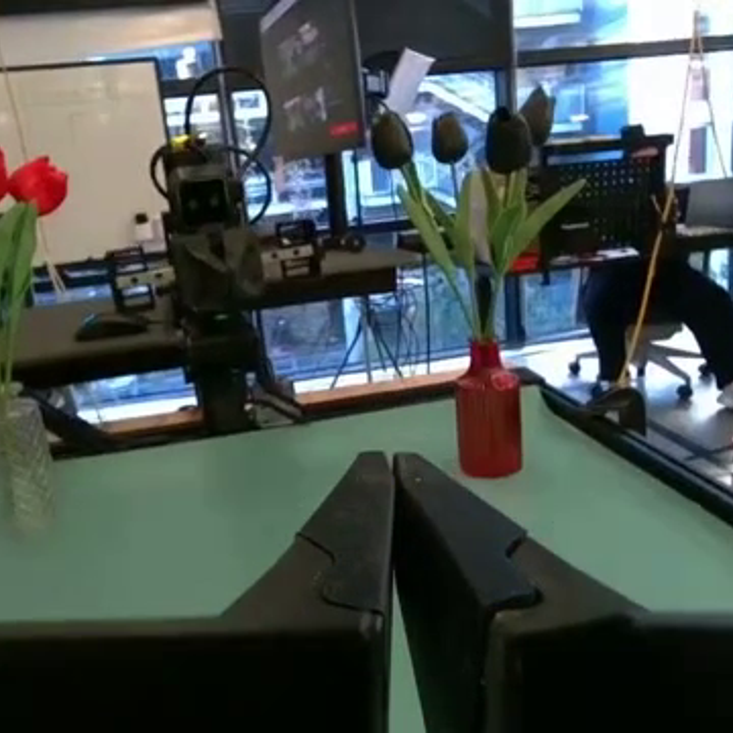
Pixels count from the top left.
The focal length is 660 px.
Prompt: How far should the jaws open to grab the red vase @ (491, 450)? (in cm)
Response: I'd put it at 5.6 cm.

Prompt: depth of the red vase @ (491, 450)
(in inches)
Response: It's about 23.7 in away.

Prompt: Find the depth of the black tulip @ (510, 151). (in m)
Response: I'd say 0.461 m.

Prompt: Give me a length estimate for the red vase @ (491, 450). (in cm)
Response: Roughly 12.4 cm at its longest.

